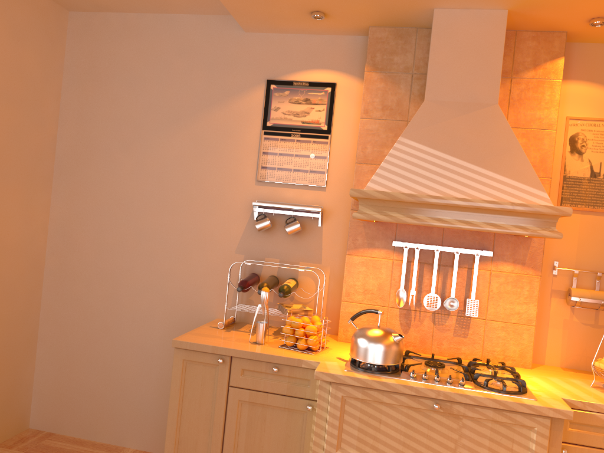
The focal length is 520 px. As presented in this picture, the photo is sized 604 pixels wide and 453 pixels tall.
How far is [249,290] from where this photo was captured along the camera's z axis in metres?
3.11

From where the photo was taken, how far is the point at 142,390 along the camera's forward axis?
3236 millimetres

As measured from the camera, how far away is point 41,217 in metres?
3.30

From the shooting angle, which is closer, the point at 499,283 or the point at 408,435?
the point at 408,435

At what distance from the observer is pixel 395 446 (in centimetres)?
221

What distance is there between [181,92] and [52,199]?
110cm

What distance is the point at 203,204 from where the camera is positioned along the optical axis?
3170 mm

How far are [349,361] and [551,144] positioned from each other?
4.90 ft

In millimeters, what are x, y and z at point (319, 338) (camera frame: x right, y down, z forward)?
(86, 553, 2590)

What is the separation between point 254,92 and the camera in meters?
3.11

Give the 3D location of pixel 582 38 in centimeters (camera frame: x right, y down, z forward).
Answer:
(146, -97, 271)

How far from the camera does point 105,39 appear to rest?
3307 mm

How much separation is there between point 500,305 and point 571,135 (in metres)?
0.98

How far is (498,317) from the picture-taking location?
2697 millimetres

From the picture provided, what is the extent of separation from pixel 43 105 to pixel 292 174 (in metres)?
1.60

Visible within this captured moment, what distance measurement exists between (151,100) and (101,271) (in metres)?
1.11

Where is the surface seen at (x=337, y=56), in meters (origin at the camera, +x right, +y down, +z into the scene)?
(0.21, -0.98, 3.02)

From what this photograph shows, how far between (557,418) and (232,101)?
7.68 ft

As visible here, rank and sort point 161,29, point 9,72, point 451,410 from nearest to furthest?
1. point 451,410
2. point 9,72
3. point 161,29

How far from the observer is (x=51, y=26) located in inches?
126

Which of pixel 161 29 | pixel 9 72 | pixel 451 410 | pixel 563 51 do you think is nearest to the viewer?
pixel 451 410

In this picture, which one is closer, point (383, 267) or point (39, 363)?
point (383, 267)

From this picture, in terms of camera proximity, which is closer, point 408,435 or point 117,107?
point 408,435
